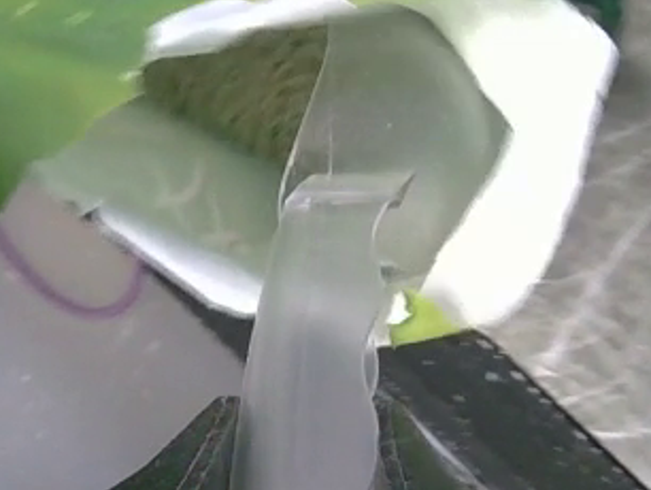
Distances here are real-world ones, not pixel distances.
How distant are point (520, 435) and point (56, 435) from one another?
1.083 ft

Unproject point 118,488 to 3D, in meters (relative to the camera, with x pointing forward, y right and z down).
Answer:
(0.097, -0.024, 0.029)

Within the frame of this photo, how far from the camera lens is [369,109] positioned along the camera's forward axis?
6.94 inches

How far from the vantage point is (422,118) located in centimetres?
17.4

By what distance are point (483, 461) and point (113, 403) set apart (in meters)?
0.246

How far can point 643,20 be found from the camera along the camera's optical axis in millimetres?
336

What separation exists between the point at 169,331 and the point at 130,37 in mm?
355

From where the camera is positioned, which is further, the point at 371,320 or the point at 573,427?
the point at 573,427

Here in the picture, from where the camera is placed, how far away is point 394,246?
156mm

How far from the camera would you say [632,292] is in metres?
0.370

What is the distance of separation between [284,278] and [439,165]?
1.66 inches

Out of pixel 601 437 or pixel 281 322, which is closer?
pixel 281 322

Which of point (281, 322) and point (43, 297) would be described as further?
point (43, 297)

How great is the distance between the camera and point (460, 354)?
1.365ft

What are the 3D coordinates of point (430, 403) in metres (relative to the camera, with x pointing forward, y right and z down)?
(0.433, 0.055, 0.083)

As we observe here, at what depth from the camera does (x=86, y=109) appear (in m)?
0.143

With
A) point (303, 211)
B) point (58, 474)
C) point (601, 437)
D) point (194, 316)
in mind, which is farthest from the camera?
point (58, 474)

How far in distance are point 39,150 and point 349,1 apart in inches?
2.74

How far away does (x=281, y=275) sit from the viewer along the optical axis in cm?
14.9

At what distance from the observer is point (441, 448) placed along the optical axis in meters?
0.435

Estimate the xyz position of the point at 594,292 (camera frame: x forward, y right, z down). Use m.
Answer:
(0.378, 0.123, 0.022)

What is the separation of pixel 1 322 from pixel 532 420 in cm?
35.8

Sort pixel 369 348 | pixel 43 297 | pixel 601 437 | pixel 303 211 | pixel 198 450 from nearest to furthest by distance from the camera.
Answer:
pixel 198 450, pixel 369 348, pixel 303 211, pixel 601 437, pixel 43 297
